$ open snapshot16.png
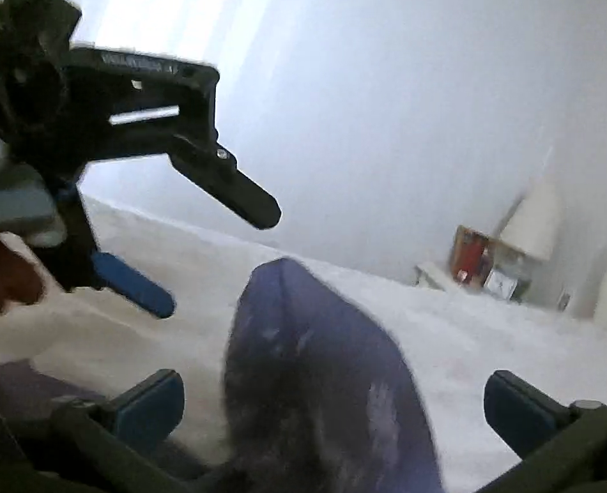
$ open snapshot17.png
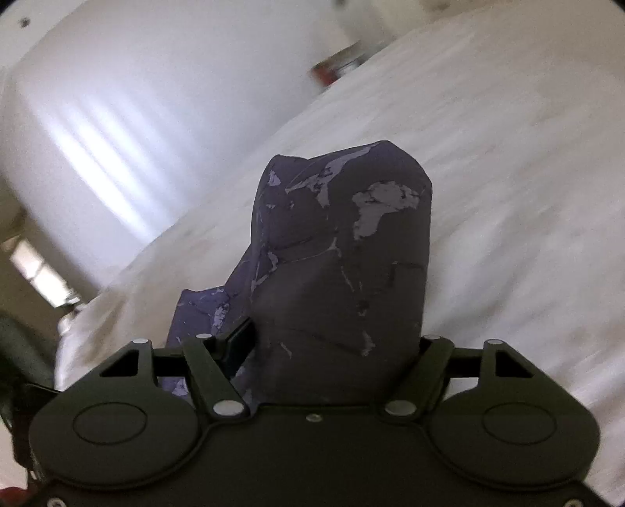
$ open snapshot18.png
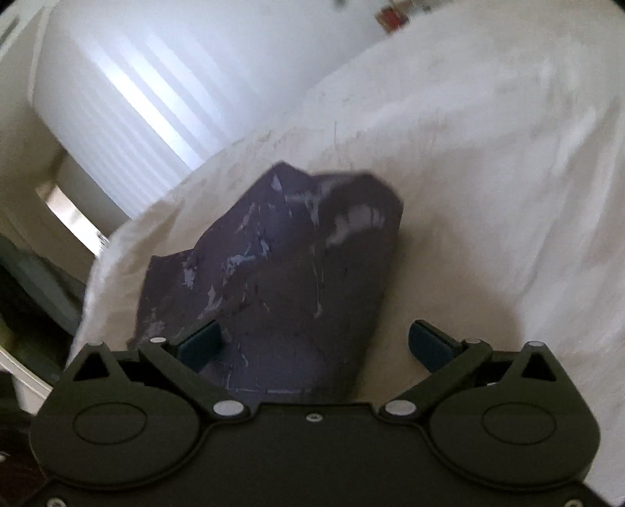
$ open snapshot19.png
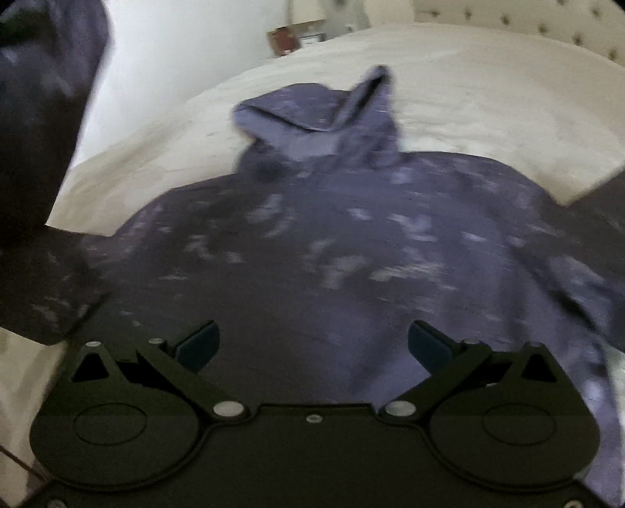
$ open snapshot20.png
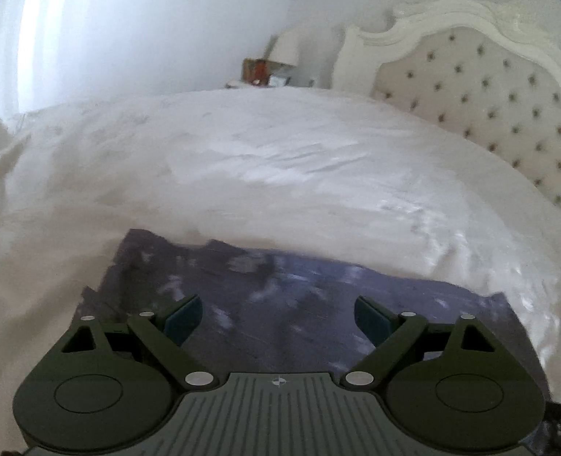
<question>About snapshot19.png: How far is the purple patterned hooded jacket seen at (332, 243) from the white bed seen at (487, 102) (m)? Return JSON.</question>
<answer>{"estimate_m": 0.38}</answer>
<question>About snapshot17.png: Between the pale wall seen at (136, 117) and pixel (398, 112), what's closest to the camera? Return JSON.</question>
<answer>{"estimate": "pixel (398, 112)"}</answer>
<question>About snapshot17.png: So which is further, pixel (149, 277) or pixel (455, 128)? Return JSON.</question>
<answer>{"estimate": "pixel (149, 277)"}</answer>
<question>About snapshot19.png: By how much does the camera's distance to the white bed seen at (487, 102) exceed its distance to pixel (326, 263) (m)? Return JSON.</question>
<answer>{"estimate_m": 0.14}</answer>
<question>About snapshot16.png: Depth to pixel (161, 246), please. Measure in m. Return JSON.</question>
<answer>{"estimate_m": 0.69}</answer>
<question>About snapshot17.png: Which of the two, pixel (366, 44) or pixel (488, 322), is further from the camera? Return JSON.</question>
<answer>{"estimate": "pixel (366, 44)"}</answer>
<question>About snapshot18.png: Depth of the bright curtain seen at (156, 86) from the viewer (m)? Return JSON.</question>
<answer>{"estimate_m": 1.12}</answer>
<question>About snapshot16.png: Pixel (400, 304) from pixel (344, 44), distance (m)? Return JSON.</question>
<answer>{"estimate_m": 0.92}</answer>
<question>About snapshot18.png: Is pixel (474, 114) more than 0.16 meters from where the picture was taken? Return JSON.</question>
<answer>{"estimate": true}</answer>
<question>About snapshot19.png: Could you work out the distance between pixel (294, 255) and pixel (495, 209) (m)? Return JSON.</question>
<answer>{"estimate_m": 0.17}</answer>
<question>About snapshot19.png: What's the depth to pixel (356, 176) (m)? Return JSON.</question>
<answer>{"estimate_m": 0.28}</answer>
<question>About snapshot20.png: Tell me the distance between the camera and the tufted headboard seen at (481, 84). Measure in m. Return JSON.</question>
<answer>{"estimate_m": 0.96}</answer>
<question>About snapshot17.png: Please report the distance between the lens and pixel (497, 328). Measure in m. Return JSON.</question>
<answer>{"estimate_m": 0.17}</answer>
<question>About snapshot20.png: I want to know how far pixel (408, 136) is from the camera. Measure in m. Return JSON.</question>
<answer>{"estimate_m": 0.94}</answer>
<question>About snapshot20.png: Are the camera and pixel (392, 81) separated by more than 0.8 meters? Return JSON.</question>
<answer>{"estimate": true}</answer>
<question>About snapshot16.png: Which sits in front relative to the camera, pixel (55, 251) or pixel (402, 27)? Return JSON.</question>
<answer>{"estimate": "pixel (55, 251)"}</answer>
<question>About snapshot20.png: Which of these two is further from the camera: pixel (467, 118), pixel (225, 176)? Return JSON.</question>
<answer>{"estimate": "pixel (467, 118)"}</answer>
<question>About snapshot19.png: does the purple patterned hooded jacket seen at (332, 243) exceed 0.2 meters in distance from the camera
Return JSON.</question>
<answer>{"estimate": true}</answer>
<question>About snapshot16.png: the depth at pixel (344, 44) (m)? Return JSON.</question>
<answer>{"estimate_m": 1.38}</answer>
